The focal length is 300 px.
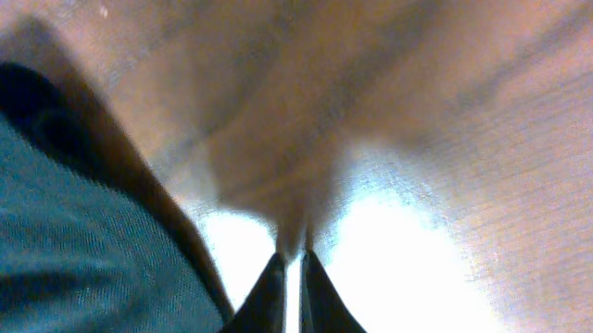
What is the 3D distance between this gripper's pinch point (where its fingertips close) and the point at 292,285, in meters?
0.012

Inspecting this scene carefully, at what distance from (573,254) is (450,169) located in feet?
0.160

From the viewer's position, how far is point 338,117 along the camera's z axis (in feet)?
0.262

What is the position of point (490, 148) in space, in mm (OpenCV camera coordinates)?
(52, -4, 79)

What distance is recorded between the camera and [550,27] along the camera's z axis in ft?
0.220

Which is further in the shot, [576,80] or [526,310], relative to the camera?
[526,310]

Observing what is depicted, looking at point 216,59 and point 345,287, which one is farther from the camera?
point 345,287

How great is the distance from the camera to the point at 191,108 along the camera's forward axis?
8.3 centimetres

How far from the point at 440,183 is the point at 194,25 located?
0.256ft

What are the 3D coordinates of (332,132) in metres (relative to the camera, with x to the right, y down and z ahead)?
(0.010, -0.009, 0.082)

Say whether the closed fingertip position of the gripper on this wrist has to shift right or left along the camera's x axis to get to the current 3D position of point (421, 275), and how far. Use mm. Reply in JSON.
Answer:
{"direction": "right", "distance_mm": 42}

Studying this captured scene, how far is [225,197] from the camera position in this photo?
9.3 cm

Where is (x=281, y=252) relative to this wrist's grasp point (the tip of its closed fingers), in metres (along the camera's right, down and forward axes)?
(-0.004, -0.006, 0.004)

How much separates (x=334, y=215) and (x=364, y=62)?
0.045 meters

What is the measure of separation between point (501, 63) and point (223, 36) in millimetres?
67

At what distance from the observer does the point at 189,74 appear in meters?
0.079

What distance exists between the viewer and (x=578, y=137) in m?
0.076

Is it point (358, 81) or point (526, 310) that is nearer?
point (358, 81)

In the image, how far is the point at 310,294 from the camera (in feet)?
0.221

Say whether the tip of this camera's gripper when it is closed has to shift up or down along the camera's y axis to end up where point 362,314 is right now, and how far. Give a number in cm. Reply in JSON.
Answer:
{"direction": "down", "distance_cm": 1.9}

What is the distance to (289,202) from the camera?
0.091m

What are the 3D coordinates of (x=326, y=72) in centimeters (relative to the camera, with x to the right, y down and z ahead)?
(0.8, -2.3, 7.6)

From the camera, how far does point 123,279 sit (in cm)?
10.2

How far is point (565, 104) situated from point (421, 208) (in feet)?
0.141
